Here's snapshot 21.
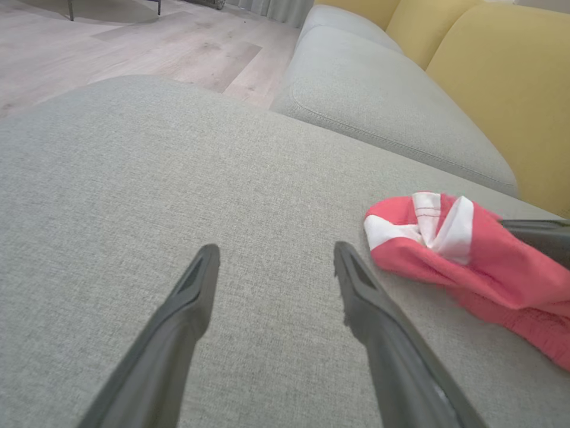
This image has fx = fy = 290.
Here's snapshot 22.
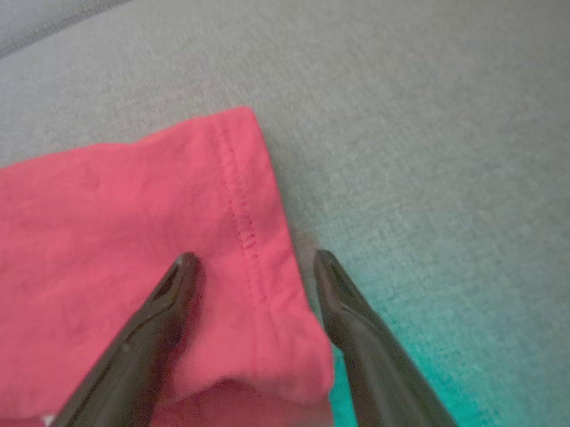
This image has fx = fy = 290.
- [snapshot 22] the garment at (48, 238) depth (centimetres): 10.4
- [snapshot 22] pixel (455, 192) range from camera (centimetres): 11.5
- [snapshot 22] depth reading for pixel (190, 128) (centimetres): 11.8
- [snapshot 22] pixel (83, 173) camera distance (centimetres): 11.3
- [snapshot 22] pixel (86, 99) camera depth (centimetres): 16.5
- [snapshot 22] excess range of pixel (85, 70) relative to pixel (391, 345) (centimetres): 11.5
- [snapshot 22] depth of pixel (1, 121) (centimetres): 16.5
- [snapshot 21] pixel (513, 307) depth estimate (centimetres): 17.6
